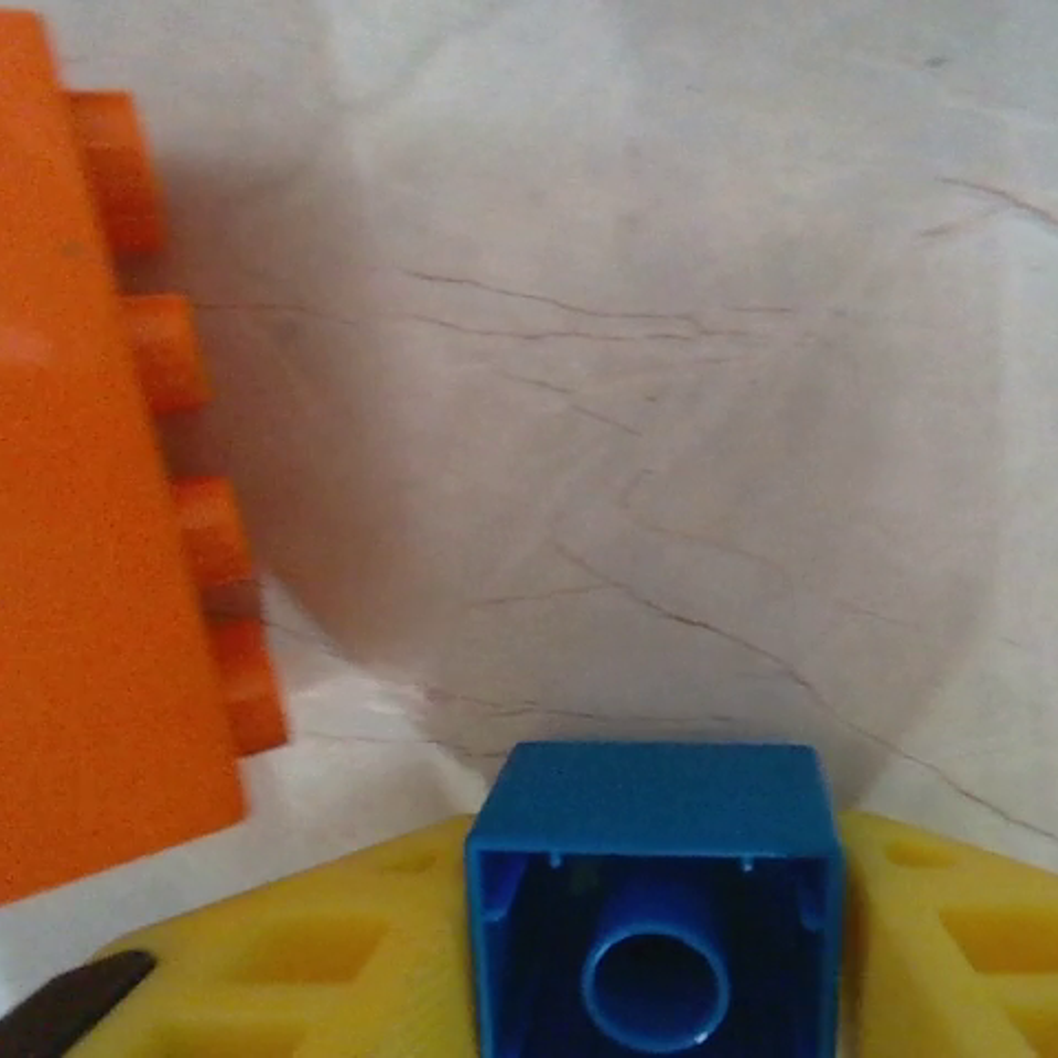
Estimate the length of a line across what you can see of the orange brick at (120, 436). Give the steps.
Actual span ≈ 6.0 cm
Edge pixels: (120, 93), (120, 862)
Span in pixels = 862 - 93 = 769 px
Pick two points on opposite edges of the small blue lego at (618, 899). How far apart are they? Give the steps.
Actual span ≈ 3.2 cm
Edge pixels: (468, 899), (843, 899)
Span in pixels = 843 - 468 = 375 px
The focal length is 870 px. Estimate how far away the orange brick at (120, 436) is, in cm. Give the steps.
Distance = focal length * actual span / span in pixels = 870 * 6.0 / 769 = 6.8 cm
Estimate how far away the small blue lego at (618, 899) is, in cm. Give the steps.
Distance = focal length * actual span / span in pixels = 870 * 3.2 / 375 = 7.4 cm
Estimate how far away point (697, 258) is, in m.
0.085
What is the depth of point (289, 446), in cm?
9.2
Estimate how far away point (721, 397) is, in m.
0.087
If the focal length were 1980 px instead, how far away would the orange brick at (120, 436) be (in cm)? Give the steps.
Distance = focal length * actual span / span in pixels = 1980 * 6.0 / 769 = 15.4 cm
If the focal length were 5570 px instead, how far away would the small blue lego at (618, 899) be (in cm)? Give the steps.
Distance = focal length * actual span / span in pixels = 5570 * 3.2 / 375 = 47.5 cm
